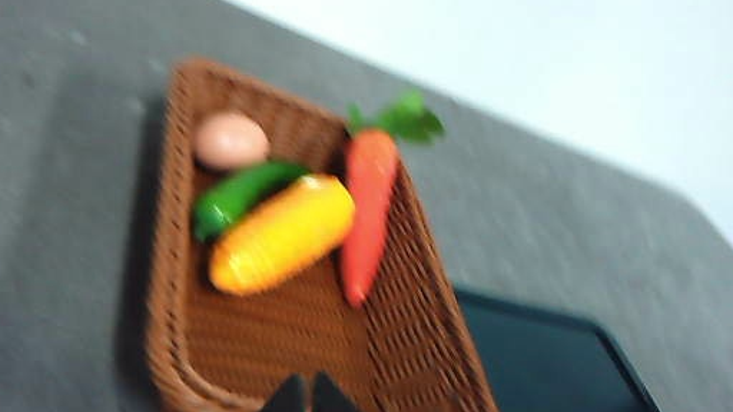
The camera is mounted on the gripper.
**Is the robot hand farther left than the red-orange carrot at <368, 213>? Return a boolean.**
True

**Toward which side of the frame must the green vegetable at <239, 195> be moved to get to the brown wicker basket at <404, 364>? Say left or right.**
right

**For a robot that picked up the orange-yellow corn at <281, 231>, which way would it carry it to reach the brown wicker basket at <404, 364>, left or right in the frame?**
right

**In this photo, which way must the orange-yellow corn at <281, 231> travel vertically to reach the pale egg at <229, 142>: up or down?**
up

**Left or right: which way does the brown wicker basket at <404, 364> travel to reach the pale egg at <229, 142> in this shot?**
left

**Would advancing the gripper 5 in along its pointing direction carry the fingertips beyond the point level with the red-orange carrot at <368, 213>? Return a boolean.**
False

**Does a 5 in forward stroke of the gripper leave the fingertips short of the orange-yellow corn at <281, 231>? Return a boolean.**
True

